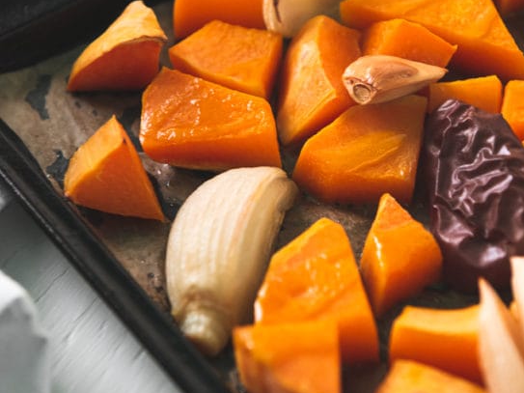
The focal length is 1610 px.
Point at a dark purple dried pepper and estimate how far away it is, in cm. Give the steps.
Position in the image: (482, 197)
Edge pixels: (453, 99), (508, 282)
Apparent size = √((508 − 453)² + (282 − 99)²) = 191 px
Real size ≈ 5.6 cm
Depth = focal length × real size ÷ apparent size = 1610 × 5.6 ÷ 191 = 47.2 cm
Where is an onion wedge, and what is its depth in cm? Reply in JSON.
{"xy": [512, 388], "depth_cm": 40.9}
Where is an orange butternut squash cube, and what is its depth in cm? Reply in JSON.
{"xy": [447, 15], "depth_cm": 52.2}
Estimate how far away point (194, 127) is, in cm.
49.3
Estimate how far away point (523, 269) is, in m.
0.434
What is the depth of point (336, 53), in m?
0.513
